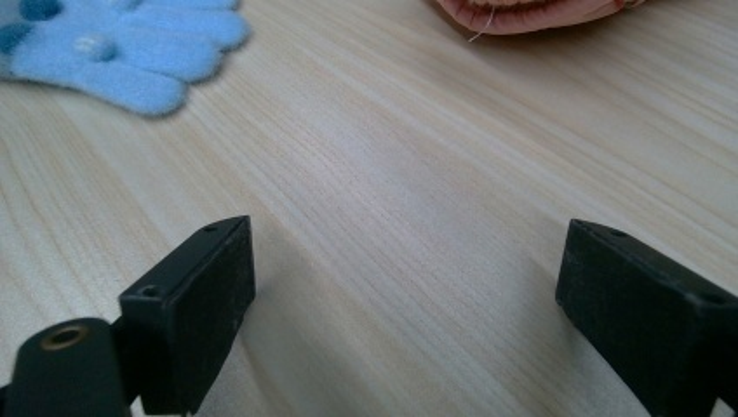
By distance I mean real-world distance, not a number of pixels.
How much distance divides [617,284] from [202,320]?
0.075m

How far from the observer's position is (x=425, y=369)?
0.094m

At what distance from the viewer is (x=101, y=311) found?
10.1 centimetres

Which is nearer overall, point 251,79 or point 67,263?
point 67,263

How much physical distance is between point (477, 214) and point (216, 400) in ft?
0.284

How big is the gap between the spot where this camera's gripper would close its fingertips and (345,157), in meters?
0.032

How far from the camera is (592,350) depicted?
3.80 inches

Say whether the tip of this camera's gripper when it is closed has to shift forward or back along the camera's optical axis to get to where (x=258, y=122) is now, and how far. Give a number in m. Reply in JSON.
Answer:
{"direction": "forward", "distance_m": 0.020}

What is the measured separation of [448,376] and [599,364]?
3.9 centimetres

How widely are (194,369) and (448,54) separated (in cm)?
13.8

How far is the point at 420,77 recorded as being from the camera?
144 mm

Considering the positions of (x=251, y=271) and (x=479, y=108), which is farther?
(x=479, y=108)

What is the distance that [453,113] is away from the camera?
0.444 feet

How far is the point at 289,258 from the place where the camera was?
10.9cm

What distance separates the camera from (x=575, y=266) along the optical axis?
82 mm

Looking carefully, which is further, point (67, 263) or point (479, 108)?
point (479, 108)

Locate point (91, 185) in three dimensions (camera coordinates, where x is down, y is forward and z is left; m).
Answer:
(-0.007, 0.120, 0.089)

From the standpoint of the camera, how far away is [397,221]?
0.114 meters

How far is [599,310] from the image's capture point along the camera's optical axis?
0.074m

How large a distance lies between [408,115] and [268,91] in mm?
52

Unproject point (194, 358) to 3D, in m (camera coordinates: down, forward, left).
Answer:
(0.025, 0.062, 0.029)

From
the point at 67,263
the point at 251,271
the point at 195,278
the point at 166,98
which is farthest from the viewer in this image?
the point at 166,98

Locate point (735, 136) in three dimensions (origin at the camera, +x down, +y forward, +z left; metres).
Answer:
(-0.025, 0.129, -0.126)

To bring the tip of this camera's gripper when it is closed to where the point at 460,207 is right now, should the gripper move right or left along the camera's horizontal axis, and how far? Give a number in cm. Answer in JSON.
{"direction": "right", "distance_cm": 2.0}

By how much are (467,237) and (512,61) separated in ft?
0.264

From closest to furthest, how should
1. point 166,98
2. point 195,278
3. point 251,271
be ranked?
1. point 195,278
2. point 251,271
3. point 166,98

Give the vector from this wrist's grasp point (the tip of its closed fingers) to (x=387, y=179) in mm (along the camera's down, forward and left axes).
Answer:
(-16, 9, 3)
